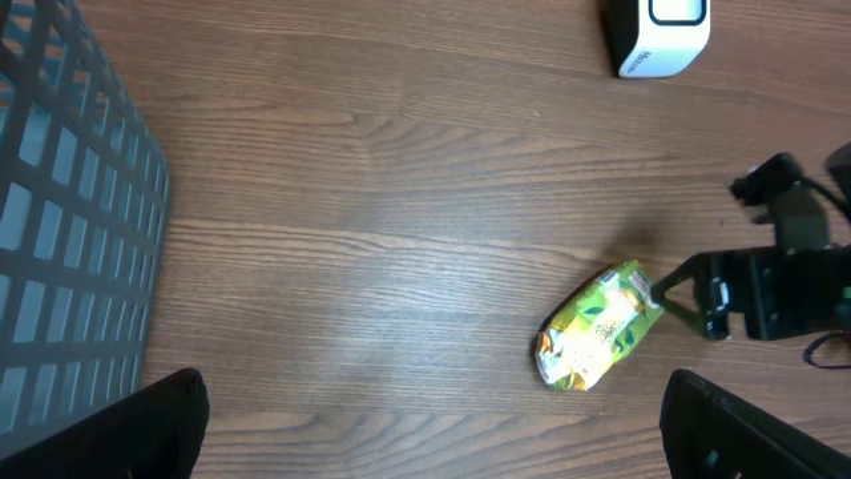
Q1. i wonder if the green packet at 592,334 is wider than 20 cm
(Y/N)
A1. N

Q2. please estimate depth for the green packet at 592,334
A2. It's about 38.6 cm away.

